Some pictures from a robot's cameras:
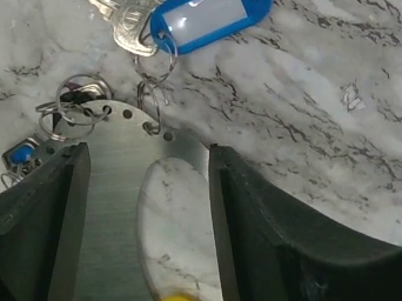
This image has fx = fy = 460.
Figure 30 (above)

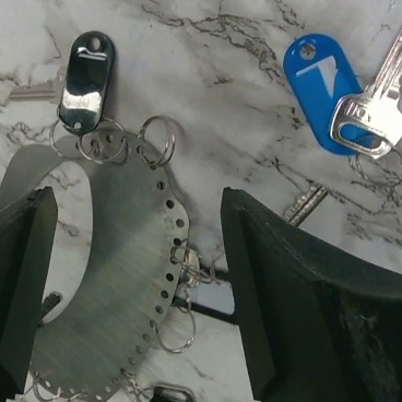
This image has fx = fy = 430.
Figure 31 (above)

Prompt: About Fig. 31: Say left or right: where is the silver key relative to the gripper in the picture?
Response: right

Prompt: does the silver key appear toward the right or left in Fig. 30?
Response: left

